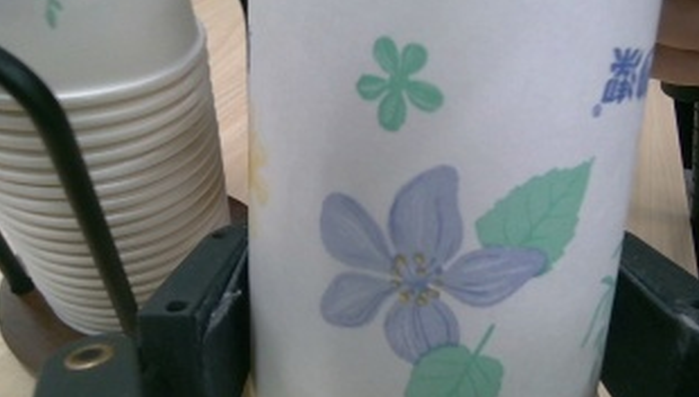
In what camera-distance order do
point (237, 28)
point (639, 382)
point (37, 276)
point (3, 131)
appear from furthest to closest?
1. point (237, 28)
2. point (37, 276)
3. point (3, 131)
4. point (639, 382)

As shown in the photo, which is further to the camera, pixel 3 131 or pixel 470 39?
pixel 3 131

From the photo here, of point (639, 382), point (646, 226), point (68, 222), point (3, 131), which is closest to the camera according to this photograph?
point (639, 382)

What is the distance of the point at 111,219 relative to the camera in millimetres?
141

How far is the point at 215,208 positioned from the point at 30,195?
0.06m

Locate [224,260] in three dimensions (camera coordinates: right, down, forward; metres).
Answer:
(-0.019, 0.009, 0.075)

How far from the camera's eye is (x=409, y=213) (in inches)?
1.93

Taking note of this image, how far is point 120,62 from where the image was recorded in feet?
0.39

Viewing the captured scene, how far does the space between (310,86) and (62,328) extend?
176mm

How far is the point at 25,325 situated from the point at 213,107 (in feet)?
0.36

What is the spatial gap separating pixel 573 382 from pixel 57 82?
0.393ft

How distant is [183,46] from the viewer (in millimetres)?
134

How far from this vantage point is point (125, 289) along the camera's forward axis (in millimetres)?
143

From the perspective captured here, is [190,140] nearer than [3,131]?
No

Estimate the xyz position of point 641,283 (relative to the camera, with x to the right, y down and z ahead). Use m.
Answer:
(0.040, 0.012, 0.065)

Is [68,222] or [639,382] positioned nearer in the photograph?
[639,382]

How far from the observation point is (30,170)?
0.13 meters

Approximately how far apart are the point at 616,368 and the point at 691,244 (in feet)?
0.88

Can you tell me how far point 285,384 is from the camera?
0.205 ft

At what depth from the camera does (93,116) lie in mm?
121

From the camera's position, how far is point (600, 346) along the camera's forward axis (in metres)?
0.06

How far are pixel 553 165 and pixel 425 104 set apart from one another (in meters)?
0.01

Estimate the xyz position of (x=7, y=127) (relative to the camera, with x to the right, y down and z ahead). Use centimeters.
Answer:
(-7.9, -1.6, 11.7)
